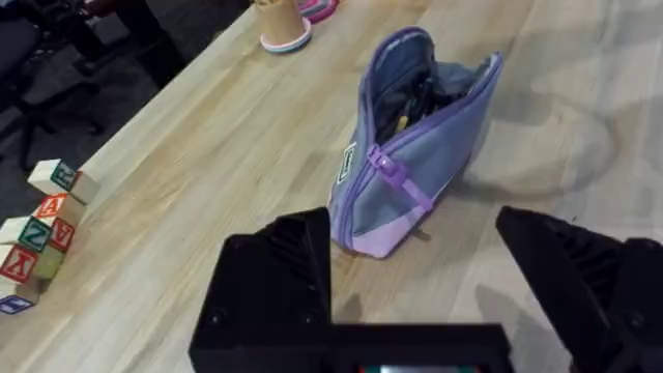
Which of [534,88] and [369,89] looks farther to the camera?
[534,88]

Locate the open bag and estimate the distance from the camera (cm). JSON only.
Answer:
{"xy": [415, 145], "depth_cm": 29.6}

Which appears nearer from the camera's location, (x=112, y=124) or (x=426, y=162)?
(x=426, y=162)

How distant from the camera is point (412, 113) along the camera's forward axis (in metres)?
0.38

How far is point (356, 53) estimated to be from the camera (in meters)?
0.53

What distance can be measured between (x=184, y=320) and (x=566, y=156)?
0.39 metres

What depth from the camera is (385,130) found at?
1.209 ft

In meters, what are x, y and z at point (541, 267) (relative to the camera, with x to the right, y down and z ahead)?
(0.085, 0.031, 0.151)

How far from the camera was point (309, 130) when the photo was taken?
0.46 meters

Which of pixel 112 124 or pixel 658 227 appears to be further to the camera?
pixel 112 124

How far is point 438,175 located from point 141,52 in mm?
1369

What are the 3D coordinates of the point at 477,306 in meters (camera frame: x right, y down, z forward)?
(0.117, 0.091, 0.297)

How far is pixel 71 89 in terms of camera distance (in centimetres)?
225.0

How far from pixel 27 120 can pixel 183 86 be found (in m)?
2.11

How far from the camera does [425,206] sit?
0.31 metres

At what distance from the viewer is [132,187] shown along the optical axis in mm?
466

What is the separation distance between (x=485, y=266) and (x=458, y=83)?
0.19m

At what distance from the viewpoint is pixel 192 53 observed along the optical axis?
2.19 m
